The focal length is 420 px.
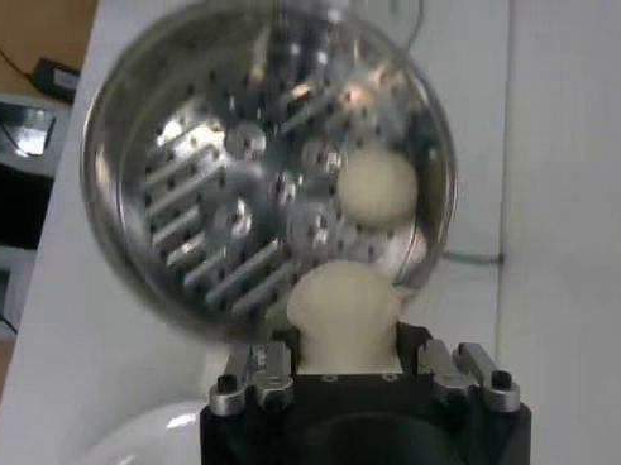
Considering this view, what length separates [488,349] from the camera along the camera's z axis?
553mm

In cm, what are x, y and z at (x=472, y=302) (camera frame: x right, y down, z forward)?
(22.3, 9.6, 56.0)

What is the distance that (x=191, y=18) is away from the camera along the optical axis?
34.4 centimetres

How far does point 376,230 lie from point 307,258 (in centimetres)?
7.2

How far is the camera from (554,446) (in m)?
0.429

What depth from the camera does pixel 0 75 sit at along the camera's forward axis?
4.135ft

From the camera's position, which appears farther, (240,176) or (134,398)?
(134,398)

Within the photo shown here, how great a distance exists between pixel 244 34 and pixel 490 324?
1.534 ft

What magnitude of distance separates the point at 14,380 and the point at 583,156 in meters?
0.696

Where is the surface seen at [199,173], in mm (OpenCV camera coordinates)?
(-102, -54, 392)

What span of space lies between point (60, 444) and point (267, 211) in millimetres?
358

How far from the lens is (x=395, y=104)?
402 mm

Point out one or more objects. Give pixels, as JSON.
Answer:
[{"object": "held bun", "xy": [343, 310]}]

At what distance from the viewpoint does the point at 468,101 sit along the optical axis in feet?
1.994

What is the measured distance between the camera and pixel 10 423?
46.8 cm

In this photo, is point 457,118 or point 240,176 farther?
point 457,118

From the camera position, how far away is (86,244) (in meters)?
0.513

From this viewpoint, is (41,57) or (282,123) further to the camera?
(41,57)
